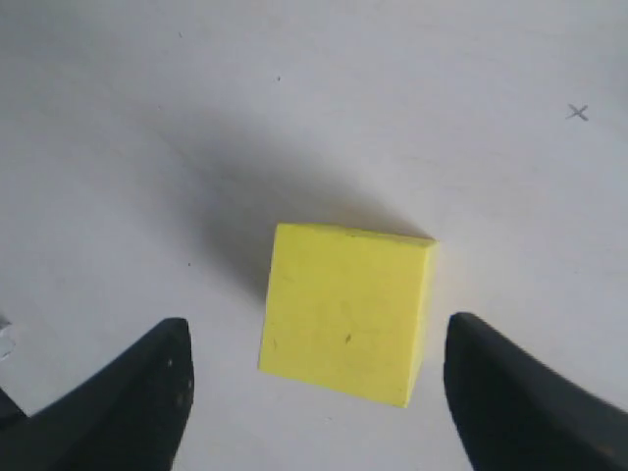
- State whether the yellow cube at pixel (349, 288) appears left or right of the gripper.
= right
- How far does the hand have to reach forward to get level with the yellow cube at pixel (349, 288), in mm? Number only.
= 61
